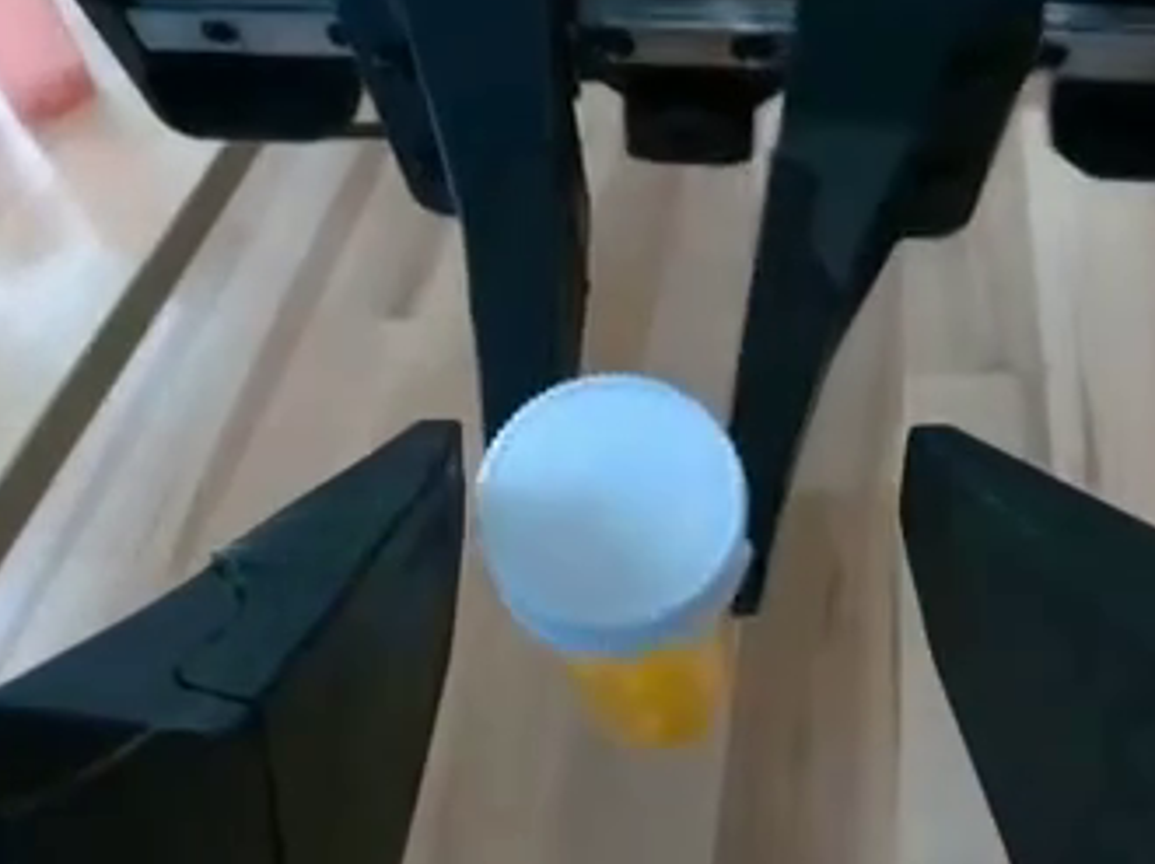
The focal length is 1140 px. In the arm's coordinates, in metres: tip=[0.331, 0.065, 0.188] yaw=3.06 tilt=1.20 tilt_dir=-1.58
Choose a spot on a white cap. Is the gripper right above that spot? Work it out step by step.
White cap: at (614, 494)
Going straight down, the gripper lands at: (706, 479)
Offset right in the image ≈ -0.009 m
Offset up in the image ≈ -0.001 m
Image right, in the arm's axes = (cos(yaw), sin(yaw)) = (cos(3.06), sin(3.06)) = (-0.997, 0.082)
Image up, in the arm's axes = (-sin(yaw), cos(yaw)) = (-0.082, -0.997)
Move = offset right × image right + offset up × image up = -0.009 × (-0.997, 0.082) + (-0.001) × (-0.082, -0.997) = (0.009, 0.000) m
Goal = tip + move = (0.331, 0.065) + (0.009, 0.000) = (0.340, 0.065) m
Distance to move = √(0.009² + 0.000²) = 0.009 m
Lined up (within 0.02 m)? 0.009 < 0.02, so yes
